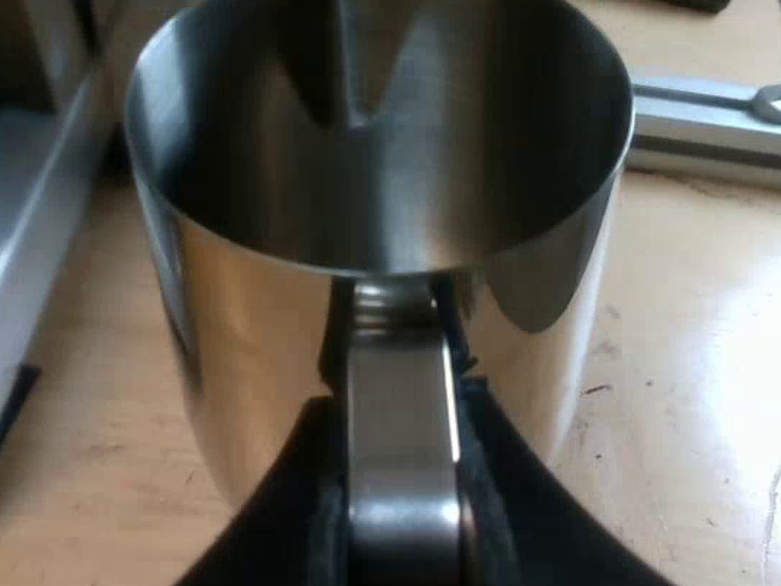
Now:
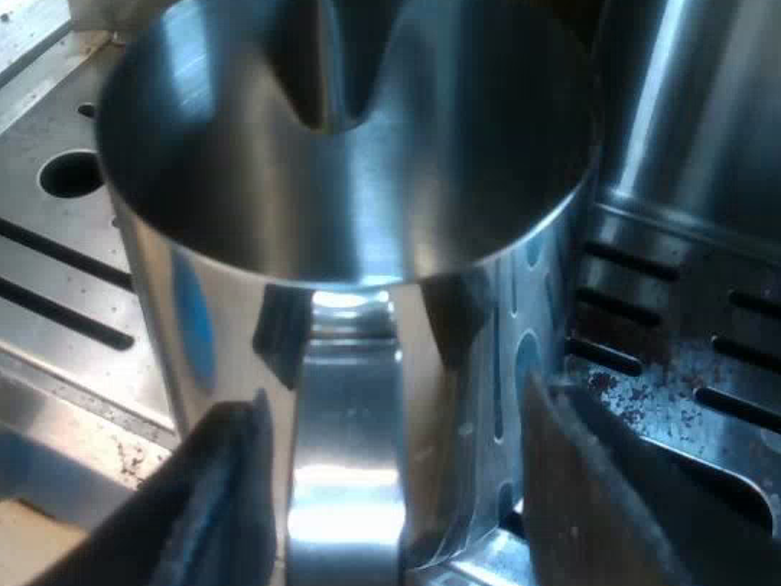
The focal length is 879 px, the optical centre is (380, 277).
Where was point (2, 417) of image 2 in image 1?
out of view
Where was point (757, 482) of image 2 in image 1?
out of view
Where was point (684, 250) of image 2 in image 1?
out of view
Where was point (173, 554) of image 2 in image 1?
on the gripper
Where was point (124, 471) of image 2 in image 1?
out of view
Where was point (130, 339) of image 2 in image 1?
out of view
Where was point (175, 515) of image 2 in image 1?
on the gripper
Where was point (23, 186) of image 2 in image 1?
out of view
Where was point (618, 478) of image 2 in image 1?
on the gripper
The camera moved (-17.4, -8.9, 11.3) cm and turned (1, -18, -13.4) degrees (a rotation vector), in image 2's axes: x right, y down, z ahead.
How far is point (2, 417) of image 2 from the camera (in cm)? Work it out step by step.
Match in image 1: out of view, so can't triangulate
Depth by eye ≈ 20.4 cm
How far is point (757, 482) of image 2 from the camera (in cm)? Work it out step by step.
Match in image 1: out of view, so can't triangulate
Depth by eye ≈ 19.0 cm
